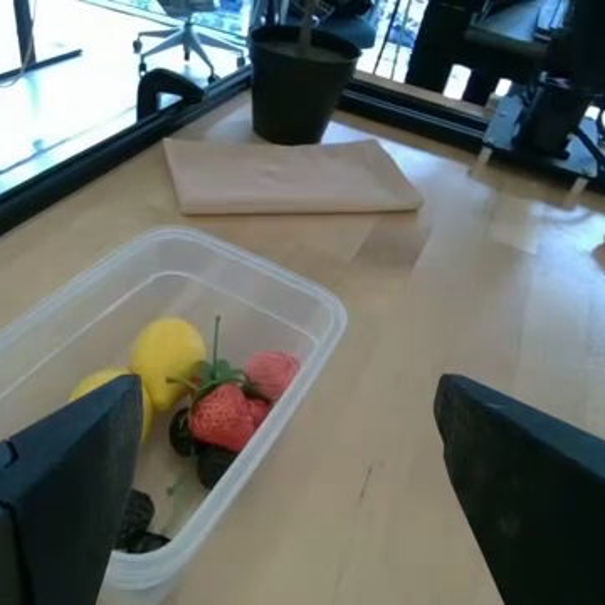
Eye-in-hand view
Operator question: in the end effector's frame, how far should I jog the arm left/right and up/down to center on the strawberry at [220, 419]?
1.6 centimeters left / 8.6 centimeters down
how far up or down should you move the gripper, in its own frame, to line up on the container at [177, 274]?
3.3 centimeters down
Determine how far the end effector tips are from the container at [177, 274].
Approx. 20.8 centimeters
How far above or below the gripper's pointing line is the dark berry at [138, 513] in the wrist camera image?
11.7 centimeters down
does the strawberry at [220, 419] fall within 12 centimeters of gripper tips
No
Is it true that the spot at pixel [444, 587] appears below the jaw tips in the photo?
Yes
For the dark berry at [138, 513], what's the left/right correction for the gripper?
5.3 centimeters left
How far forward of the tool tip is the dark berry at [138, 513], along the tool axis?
Approx. 10.4 centimeters
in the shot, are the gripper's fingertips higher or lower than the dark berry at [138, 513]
Higher
